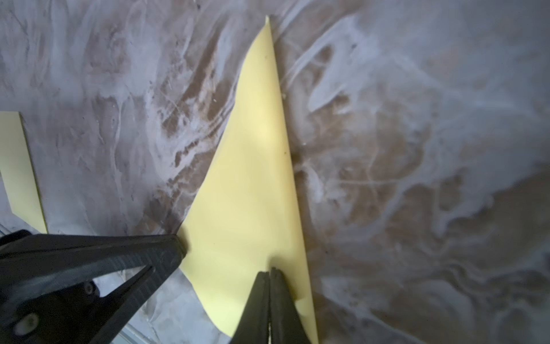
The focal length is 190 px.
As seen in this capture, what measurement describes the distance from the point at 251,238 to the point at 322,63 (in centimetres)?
7.9

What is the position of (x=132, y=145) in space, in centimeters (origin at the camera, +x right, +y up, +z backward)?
(-9.5, 1.6, -13.1)

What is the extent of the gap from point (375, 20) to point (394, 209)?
0.059 metres

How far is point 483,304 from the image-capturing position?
2.45 inches

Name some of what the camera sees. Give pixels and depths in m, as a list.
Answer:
- paper (253, 178): 0.090 m

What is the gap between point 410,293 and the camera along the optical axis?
0.071 meters

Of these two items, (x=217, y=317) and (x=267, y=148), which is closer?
(x=267, y=148)

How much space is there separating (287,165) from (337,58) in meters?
0.041

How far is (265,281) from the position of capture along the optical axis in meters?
0.085

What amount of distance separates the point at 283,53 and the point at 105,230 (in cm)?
20.3

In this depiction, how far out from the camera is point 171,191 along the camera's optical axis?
122mm

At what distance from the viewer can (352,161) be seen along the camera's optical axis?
0.236ft

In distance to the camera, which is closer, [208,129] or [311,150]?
[311,150]

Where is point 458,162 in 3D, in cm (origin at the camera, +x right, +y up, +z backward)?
(5.7, 0.2, -5.9)

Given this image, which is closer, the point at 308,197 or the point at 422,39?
the point at 422,39

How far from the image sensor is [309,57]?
0.072 metres

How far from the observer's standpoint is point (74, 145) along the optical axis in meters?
0.169

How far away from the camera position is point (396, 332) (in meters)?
0.076
